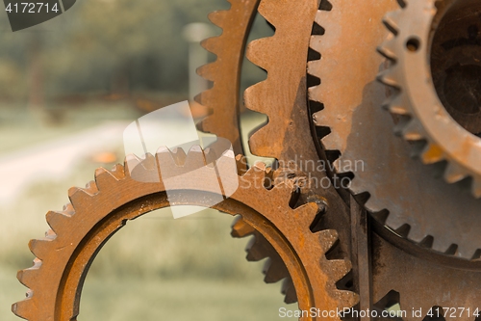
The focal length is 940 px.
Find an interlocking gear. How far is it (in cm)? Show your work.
Pixel: (145, 199)
Opposite edges: (30, 242), (333, 230)
Size in pixels = √((333 - 30)² + (242 - 230)²) = 303 px
Physical size ≈ 35.0 cm
Distance = focal length × physical size / size in pixels = 940 × 35.0 / 303 = 108.6 cm
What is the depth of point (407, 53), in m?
0.951
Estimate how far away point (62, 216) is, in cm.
108.7
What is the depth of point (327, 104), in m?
1.080
